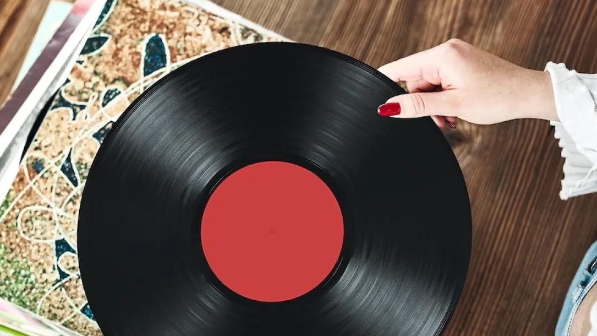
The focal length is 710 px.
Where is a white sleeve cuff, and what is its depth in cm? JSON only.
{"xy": [576, 130], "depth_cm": 57.0}
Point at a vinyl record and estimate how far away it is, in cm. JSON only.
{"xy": [273, 236], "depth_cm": 57.0}
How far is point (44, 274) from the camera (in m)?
0.648
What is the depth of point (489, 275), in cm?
72.5
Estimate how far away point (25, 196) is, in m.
0.654
